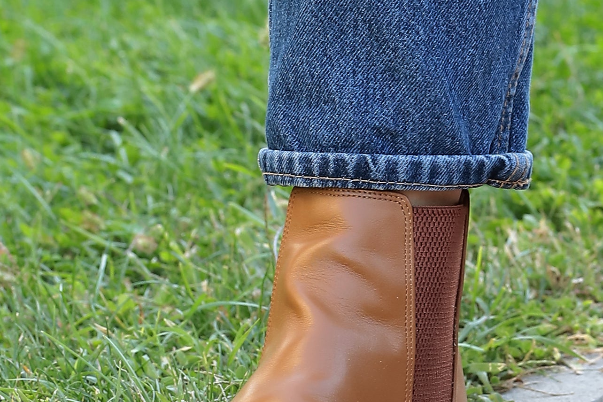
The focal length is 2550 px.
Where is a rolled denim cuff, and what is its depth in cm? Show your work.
Location: (394, 171)
Edge pixels: (258, 162), (530, 171)
Span in pixels = √((530 − 258)² + (171 − 162)²) = 272 px
Physical span ≈ 14.8 cm
Depth = focal length × physical span / span in pixels = 2550 × 14.8 / 272 = 138.8 cm
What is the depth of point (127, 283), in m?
1.734
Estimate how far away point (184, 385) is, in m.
1.518
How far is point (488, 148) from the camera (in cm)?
141.6
